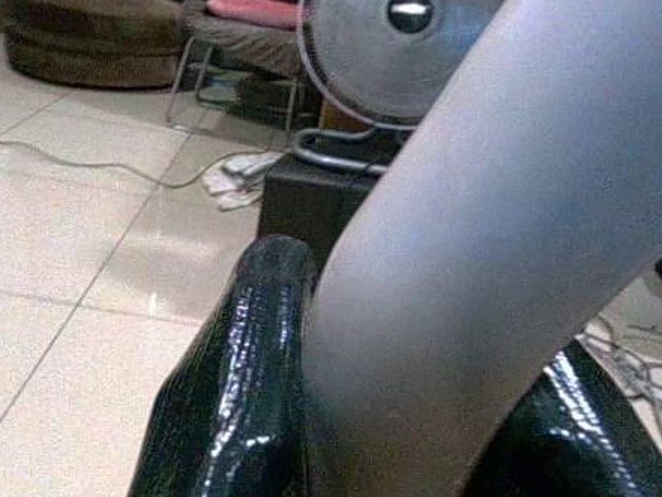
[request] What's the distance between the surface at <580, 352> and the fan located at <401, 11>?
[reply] The distance of the surface at <580, 352> from the fan located at <401, 11> is about 43.3 inches.
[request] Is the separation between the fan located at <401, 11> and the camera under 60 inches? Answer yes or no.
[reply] yes
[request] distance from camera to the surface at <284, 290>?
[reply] Along the camera's viewing axis, the surface at <284, 290> is 2.6 inches out.
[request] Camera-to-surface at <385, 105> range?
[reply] The camera's distance to the surface at <385, 105> comes out to 43.7 inches.
